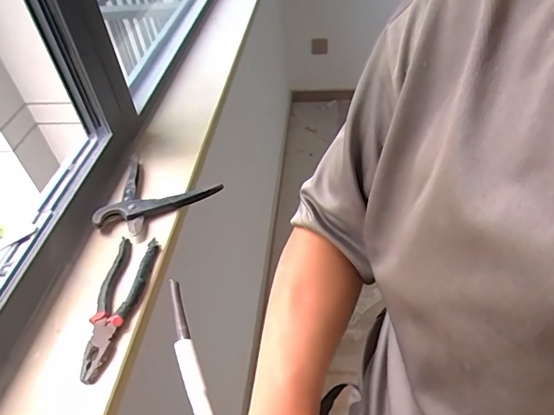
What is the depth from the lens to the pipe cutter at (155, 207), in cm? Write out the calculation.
Opposite edges: (92, 221), (222, 185)
True size parallel to the image plane ≈ 20.7 cm
Apparent size = sqrt((222 - 92)^2 + (221 - 185)^2) = 135 px
Focal length ≈ 430 px
Distance = focal length * true size / apparent size = 430 * 20.7 / 135 = 65.9 cm
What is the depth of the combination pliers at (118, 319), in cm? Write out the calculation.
Opposite edges: (153, 238), (88, 384)
True size parallel to the image plane ≈ 19.7 cm
Apparent size = sqrt((153 - 88)^2 + (384 - 238)^2) = 160 px
Distance = focal length * true size / apparent size = 430 * 19.7 / 160 = 52.9 cm
